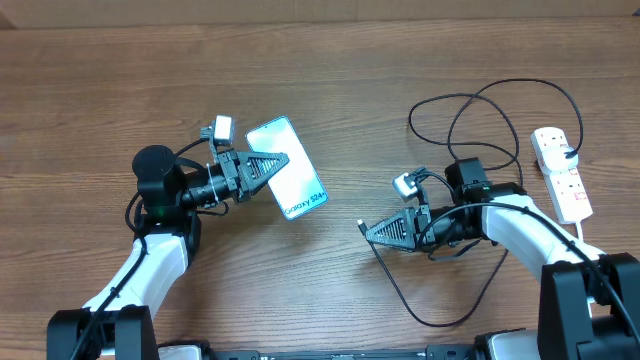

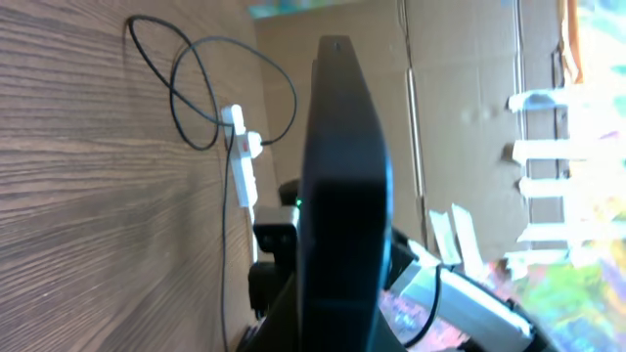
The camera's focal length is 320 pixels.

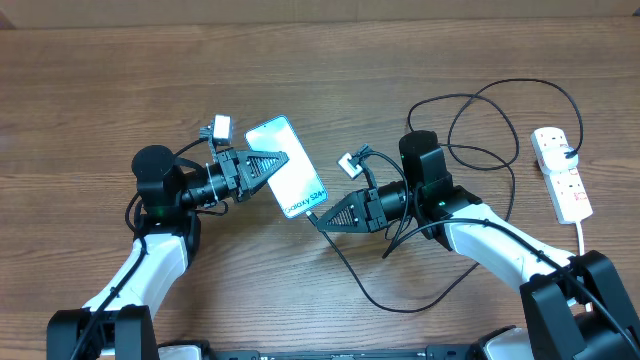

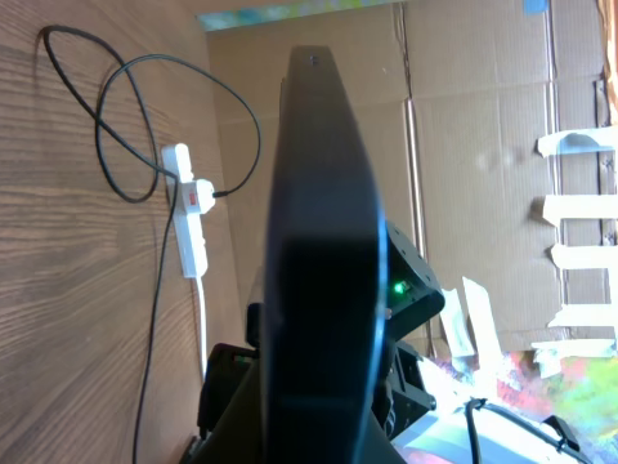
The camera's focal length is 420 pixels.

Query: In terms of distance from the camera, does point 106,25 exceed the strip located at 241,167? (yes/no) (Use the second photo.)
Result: no
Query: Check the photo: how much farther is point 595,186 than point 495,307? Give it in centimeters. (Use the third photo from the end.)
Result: roughly 50.6 centimetres
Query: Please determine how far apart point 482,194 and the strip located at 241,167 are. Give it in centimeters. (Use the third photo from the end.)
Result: roughly 72.1 centimetres
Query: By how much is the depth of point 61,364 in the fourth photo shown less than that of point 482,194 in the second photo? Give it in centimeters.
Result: 60.8 centimetres
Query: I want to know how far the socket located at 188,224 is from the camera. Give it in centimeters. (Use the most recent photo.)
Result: roughly 62.3 centimetres
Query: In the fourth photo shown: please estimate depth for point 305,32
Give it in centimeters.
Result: roughly 93.7 centimetres
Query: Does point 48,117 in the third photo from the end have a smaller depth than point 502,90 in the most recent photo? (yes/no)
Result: yes
